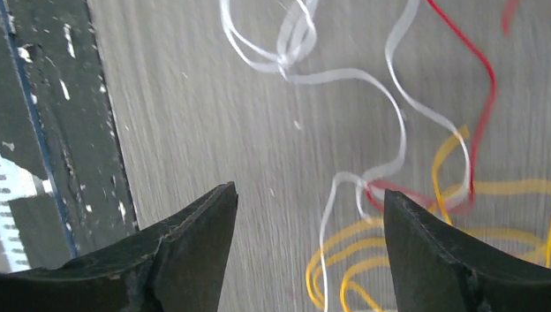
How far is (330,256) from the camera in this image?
0.853ft

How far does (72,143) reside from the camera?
0.288 metres

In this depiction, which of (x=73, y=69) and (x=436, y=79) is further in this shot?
(x=73, y=69)

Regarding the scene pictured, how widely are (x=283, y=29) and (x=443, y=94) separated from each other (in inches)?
3.91

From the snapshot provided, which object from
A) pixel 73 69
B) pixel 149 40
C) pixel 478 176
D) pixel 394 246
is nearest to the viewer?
pixel 394 246

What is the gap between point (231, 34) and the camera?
0.231 m

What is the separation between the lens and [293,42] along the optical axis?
222 mm

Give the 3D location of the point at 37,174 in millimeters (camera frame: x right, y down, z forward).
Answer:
(-176, 14, 302)

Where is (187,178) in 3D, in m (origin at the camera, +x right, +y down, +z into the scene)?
(-0.060, 0.016, 0.272)

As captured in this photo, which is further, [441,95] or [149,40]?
[149,40]

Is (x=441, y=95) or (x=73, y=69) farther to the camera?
(x=73, y=69)

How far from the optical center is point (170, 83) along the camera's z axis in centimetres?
25.3

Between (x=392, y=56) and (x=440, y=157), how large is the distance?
2.61 inches

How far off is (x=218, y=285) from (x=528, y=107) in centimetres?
18.5

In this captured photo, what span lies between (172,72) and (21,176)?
0.155 meters

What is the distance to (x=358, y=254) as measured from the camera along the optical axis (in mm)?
253

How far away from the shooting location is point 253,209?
0.265m

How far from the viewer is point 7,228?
330 millimetres

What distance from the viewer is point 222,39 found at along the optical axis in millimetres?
234

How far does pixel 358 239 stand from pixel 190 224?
16.9cm

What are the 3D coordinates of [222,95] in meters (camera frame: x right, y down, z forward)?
(-0.032, -0.038, 0.245)

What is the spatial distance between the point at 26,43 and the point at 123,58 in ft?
0.232

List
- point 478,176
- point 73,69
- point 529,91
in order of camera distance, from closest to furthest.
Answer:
point 529,91
point 478,176
point 73,69
